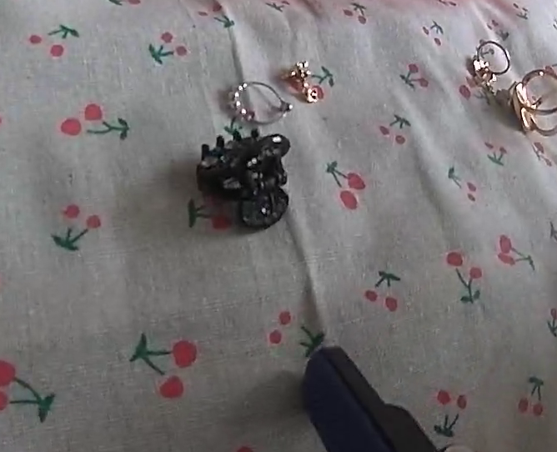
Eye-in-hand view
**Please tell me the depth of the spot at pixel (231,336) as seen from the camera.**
0.118 m.

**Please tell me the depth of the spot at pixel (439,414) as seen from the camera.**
0.125 m.

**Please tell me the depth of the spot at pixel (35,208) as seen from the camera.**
0.116 m.

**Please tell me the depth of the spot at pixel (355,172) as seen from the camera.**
0.156 m.

